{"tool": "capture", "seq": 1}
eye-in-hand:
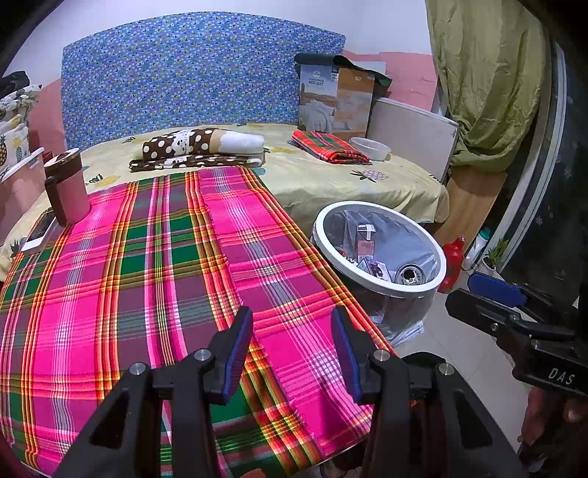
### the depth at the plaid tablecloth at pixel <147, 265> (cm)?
25.1

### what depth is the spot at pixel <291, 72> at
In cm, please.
115.8

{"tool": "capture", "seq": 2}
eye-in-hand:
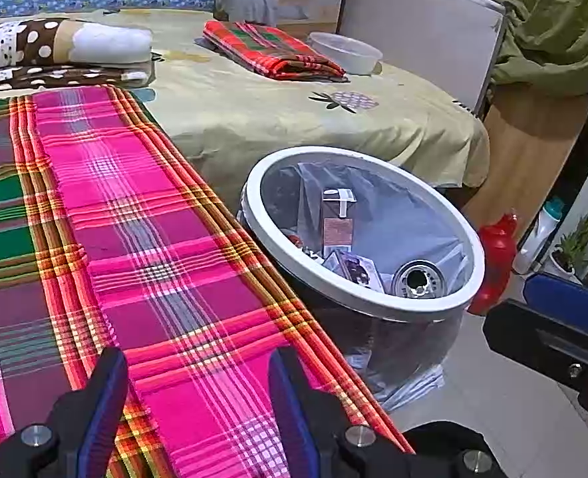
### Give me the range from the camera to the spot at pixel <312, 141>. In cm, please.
74.4

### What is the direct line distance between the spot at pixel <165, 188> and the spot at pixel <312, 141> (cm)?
45.6

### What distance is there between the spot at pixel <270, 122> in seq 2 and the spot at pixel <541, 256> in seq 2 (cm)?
90.4

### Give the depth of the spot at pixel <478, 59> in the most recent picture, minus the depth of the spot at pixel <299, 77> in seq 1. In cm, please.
-17.7

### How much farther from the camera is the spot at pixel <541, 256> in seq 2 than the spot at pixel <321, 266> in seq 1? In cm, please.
78.1

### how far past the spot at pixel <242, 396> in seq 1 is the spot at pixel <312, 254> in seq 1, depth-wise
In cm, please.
14.9

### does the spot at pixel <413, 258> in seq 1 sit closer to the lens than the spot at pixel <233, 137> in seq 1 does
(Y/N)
Y

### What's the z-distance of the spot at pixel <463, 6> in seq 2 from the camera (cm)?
99.8

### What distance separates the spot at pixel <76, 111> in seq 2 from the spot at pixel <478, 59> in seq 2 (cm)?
106.9

